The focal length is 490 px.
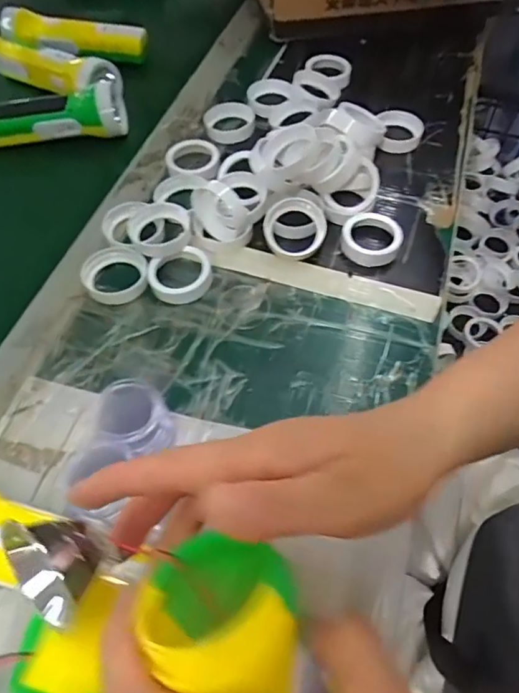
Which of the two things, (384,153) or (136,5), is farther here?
(136,5)

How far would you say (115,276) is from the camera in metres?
0.448

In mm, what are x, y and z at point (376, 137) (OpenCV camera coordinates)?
(117, -207, 479)

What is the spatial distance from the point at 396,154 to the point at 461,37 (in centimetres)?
31.1

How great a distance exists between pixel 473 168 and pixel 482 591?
71.6 cm

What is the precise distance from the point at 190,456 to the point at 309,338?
0.742ft

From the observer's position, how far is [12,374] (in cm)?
39.3

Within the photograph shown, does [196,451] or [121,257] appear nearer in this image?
[196,451]

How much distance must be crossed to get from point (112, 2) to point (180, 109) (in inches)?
18.34

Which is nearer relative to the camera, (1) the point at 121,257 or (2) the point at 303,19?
(1) the point at 121,257

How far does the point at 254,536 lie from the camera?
167 mm

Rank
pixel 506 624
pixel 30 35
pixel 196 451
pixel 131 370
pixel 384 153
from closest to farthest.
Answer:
pixel 196 451
pixel 506 624
pixel 131 370
pixel 384 153
pixel 30 35

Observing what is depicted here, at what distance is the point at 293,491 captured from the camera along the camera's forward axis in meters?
0.174

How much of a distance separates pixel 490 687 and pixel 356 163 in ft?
1.357

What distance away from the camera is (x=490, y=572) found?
1.127 ft

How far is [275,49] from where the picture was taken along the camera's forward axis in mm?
629

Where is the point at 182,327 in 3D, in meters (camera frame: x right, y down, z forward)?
(-0.064, -0.016, 0.413)

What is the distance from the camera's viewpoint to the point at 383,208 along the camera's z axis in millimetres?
472

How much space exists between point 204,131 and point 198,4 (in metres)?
0.556

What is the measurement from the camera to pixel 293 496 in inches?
6.82

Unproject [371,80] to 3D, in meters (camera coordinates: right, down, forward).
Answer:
(0.157, -0.371, 0.674)

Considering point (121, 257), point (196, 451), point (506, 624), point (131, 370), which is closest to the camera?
point (196, 451)

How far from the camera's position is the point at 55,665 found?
19.4cm
